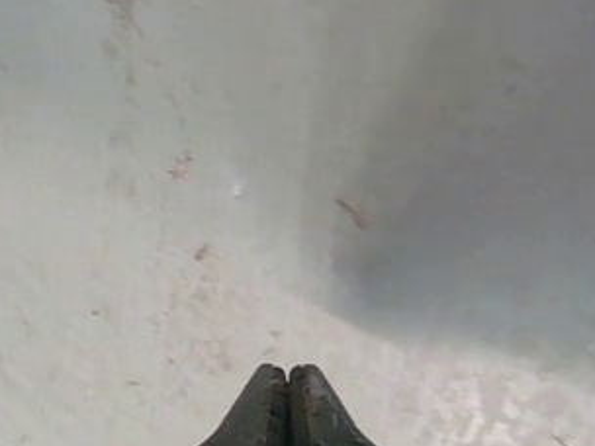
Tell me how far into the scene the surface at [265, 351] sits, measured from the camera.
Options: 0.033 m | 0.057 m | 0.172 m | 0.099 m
0.172 m
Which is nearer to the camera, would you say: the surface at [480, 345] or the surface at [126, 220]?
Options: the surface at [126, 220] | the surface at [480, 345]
the surface at [480, 345]
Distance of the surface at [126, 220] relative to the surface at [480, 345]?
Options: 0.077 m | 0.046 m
0.077 m
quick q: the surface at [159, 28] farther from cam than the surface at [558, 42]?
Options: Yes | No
Yes
